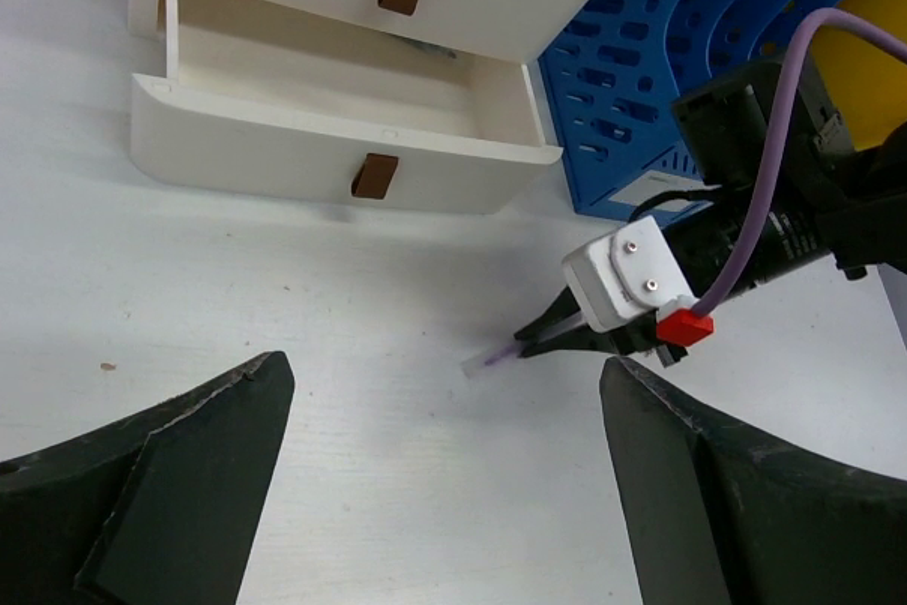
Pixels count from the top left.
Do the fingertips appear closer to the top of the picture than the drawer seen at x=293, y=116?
No.
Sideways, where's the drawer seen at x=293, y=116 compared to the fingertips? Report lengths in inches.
It comes to 3.5 inches to the left.
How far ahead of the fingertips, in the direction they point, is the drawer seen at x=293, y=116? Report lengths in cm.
20.1 centimetres in the pointing direction.
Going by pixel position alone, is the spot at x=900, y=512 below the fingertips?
Yes.
